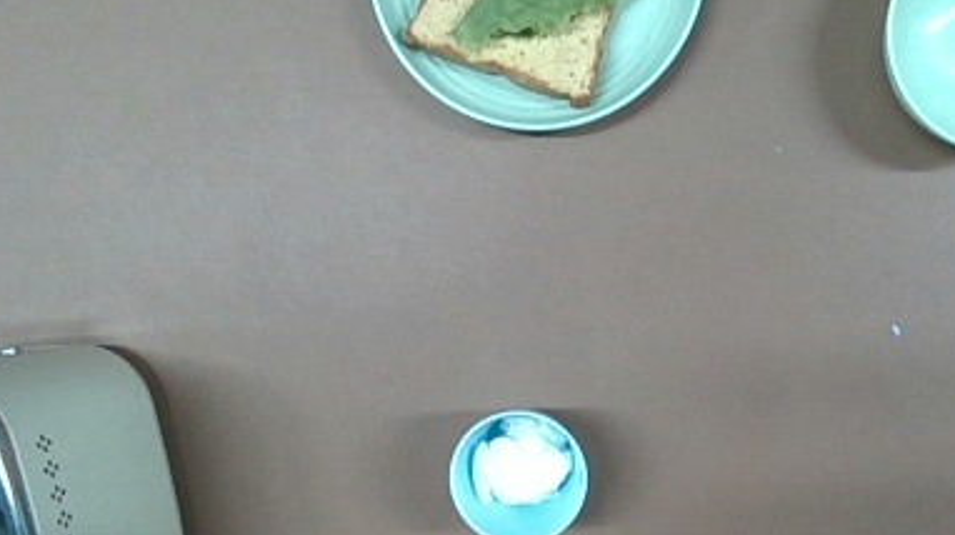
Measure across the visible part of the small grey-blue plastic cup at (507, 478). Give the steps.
Actual span ~ 8.3 cm
Edges: (451, 478), (588, 478)
Span in pixels = 588 - 451 = 137 px
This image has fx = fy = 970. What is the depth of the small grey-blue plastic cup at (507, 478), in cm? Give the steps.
Distance = focal length * actual span / span in pixels = 970 * 8.3 / 137 = 58.8 cm
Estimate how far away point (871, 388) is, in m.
0.61
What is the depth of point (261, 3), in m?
0.59
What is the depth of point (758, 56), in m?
0.59
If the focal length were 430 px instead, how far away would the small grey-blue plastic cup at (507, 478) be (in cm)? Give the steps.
Distance = focal length * actual span / span in pixels = 430 * 8.3 / 137 = 26.1 cm
